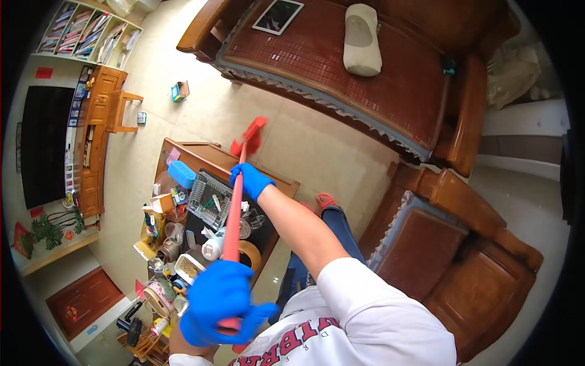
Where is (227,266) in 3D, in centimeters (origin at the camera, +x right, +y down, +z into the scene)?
(-6.4, 9.1, 17.3)

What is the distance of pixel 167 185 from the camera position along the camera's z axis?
2.499 ft

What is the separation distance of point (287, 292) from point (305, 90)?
78.0cm

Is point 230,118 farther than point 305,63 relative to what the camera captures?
Yes

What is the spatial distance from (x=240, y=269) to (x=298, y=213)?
7.67 inches

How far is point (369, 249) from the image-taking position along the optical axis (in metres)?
0.92

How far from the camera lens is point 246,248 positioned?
0.65 metres

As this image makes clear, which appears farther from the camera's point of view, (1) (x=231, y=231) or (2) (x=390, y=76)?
(2) (x=390, y=76)

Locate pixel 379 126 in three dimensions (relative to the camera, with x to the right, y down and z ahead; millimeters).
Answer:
(376, -219, 697)

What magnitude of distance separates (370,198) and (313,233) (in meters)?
0.99

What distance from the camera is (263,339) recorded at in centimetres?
24.1

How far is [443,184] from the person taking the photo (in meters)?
0.50

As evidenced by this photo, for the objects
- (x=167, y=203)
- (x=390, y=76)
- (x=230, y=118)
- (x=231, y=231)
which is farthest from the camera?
(x=230, y=118)

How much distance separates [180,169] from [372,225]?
3.386 ft

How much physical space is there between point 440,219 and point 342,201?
64.0 cm

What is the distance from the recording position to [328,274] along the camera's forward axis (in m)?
0.24

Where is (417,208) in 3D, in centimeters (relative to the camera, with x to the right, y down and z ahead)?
(58.4, 13.2, 69.7)

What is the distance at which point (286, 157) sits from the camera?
119.7 centimetres

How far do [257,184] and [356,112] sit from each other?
0.52 m

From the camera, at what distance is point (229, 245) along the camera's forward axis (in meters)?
0.23

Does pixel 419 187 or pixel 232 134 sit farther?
pixel 232 134

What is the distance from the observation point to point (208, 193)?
27.17 inches

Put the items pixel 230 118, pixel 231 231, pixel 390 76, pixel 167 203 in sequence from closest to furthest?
pixel 231 231 → pixel 390 76 → pixel 167 203 → pixel 230 118
